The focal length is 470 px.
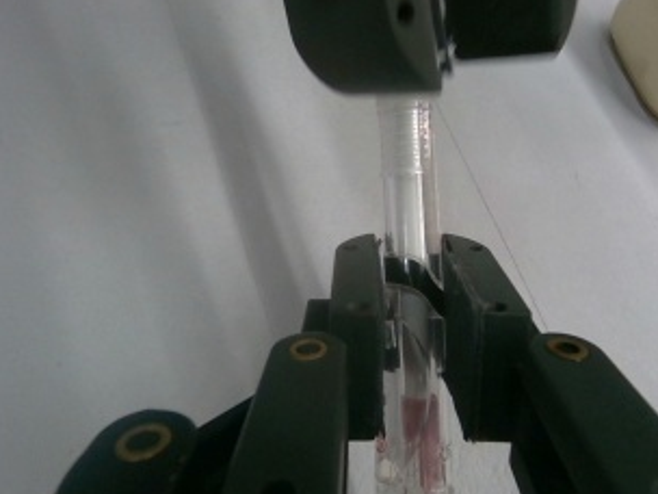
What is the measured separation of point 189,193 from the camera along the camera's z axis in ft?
0.477

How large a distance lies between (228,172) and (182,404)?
70 mm

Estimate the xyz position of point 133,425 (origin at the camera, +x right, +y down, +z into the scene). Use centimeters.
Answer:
(-2.4, 2.2, 6.0)

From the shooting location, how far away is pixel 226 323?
13.3cm

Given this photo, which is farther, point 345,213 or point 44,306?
point 345,213

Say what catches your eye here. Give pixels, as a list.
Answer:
- thin clear plastic pen (408, 193)

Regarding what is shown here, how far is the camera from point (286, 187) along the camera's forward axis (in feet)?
0.509

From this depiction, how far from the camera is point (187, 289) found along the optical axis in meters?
0.134

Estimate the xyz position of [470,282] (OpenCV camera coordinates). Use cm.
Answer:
(2.4, 0.6, 7.8)

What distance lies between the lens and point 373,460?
0.110 m

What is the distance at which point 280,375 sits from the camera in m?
0.065

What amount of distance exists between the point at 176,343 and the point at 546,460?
0.316 feet

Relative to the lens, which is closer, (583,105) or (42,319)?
(42,319)

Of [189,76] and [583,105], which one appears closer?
[189,76]

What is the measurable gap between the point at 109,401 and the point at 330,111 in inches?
4.54

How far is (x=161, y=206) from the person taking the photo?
14.2 centimetres

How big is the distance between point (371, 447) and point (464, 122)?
0.435 ft

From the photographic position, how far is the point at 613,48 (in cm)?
24.1
